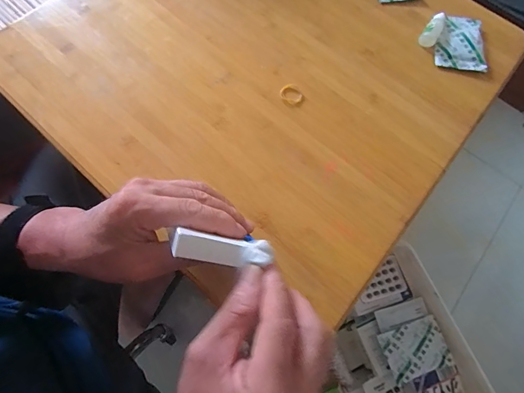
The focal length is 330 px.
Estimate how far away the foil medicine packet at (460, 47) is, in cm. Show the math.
Edges: (460, 16), (460, 71)
Physical size ≈ 7.9 cm
Size in the image = 71 − 16 = 55 px
Depth = focal length × physical size / size in the image = 330 × 7.9 / 55 = 47.4 cm
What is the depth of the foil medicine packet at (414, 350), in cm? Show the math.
Edges: (387, 362), (444, 337)
Physical size ≈ 9.2 cm
Size in the image = √((444 − 387)² + (362 − 337)²) = 62 px
Depth = focal length × physical size / size in the image = 330 × 9.2 / 62 = 49.0 cm
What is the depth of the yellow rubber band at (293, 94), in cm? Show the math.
Edges: (283, 86), (300, 105)
Physical size ≈ 3.3 cm
Size in the image = √((300 − 283)² + (105 − 86)²) = 25 px
Depth = focal length × physical size / size in the image = 330 × 3.3 / 25 = 43.6 cm
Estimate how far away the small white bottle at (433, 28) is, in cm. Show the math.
Edges: (444, 12), (423, 47)
Physical size ≈ 5.9 cm
Size in the image = √((444 − 423)² + (47 − 12)²) = 41 px
Depth = focal length × physical size / size in the image = 330 × 5.9 / 41 = 47.5 cm
